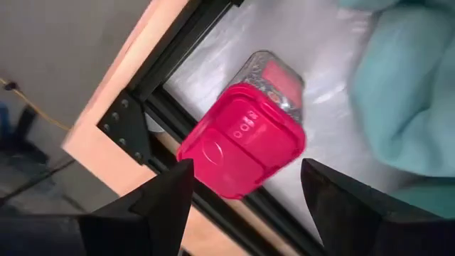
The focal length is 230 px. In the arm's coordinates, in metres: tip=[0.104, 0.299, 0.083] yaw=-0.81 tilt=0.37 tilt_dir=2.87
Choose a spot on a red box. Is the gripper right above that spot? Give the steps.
Red box: pixel (244, 139)
Where the gripper would land: (251, 166)
Gap right in the picture ≈ -0.004 m
Gap up in the picture ≈ 0.015 m
Picture right, in the arm's axes = (cos(yaw), sin(yaw)) = (cos(-0.81), sin(-0.81)) = (0.689, -0.724)
Picture up, in the arm's axes = (-sin(yaw), cos(yaw)) = (0.724, 0.689)
Move = gap right · picture right + gap up · picture up = -0.004 · (0.689, -0.724) + 0.015 · (0.724, 0.689) = (0.008, 0.013) m
Target = tip + move = (0.104, 0.299) + (0.008, 0.013) = (0.112, 0.312) m
Distance to move = √(0.008² + 0.013²) = 0.015 m
Lined up (within 0.02 m)? 0.015 < 0.02, so yes
